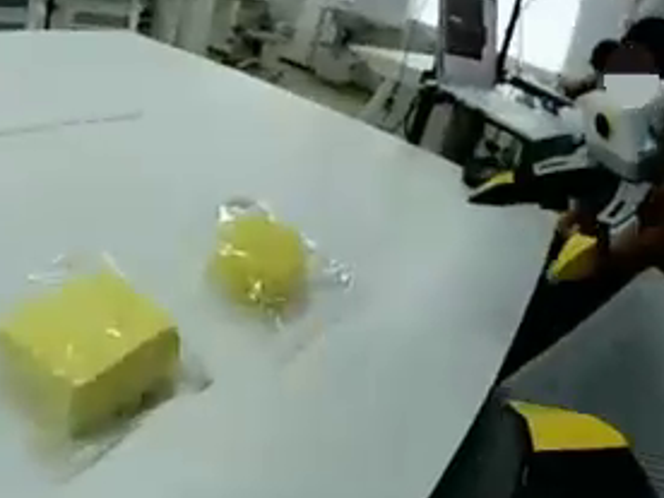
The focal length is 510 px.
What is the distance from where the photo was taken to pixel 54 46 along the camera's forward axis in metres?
0.878

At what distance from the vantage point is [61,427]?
0.236 m

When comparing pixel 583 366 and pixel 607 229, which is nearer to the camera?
pixel 583 366

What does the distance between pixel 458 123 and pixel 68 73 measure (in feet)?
5.715

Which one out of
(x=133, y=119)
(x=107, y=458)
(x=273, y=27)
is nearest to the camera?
(x=107, y=458)

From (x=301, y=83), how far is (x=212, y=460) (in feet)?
15.474

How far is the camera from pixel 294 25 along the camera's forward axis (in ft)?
15.710

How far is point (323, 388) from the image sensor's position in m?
0.337

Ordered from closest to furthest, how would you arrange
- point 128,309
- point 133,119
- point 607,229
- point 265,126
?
point 128,309, point 607,229, point 133,119, point 265,126

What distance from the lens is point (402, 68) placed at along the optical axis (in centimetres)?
218.4

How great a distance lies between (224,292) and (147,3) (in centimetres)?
368.7

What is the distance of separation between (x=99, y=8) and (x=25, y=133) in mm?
2899

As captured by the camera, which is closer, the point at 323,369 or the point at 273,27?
the point at 323,369

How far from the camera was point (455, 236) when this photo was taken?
631 mm

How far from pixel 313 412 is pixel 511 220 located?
0.539 meters

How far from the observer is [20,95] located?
60.7cm

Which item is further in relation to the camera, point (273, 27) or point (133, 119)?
point (273, 27)

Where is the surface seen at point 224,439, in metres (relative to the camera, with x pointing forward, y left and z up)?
(0.273, 0.056, -0.110)

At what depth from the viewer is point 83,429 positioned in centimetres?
24.0

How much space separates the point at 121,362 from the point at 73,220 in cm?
21.2

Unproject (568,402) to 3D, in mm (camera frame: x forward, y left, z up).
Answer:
(316, -167, -108)

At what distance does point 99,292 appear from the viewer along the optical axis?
0.283 metres

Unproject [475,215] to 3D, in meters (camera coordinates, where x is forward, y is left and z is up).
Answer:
(0.719, -0.209, 0.044)
